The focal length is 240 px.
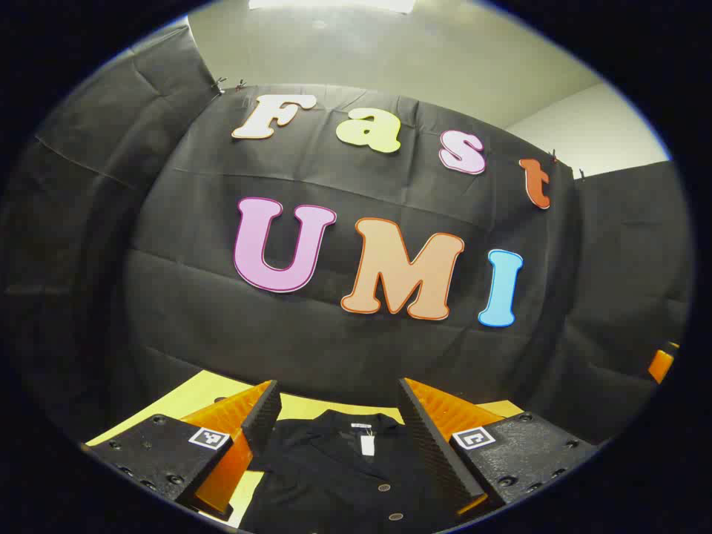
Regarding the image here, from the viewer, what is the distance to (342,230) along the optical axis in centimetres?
70.2

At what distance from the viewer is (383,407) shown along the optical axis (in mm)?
668

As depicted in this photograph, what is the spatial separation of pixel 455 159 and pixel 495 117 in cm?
45.9

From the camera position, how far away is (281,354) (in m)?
0.652

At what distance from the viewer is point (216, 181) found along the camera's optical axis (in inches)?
27.18

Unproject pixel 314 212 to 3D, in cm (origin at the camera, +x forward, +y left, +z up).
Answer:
(69.3, 12.7, 18.9)

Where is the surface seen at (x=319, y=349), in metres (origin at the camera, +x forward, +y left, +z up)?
(0.663, 0.108, -0.283)

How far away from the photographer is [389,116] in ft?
2.534

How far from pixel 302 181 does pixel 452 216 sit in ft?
1.693

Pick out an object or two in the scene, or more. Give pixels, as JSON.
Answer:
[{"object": "black shirt", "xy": [342, 475]}]

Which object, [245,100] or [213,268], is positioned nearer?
[213,268]

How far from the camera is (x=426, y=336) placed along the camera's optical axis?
2.245 ft

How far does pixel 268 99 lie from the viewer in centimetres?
76.0

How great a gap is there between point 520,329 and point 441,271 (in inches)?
17.10

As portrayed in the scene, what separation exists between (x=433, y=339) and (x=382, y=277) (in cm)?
27.8

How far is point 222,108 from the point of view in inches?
29.05
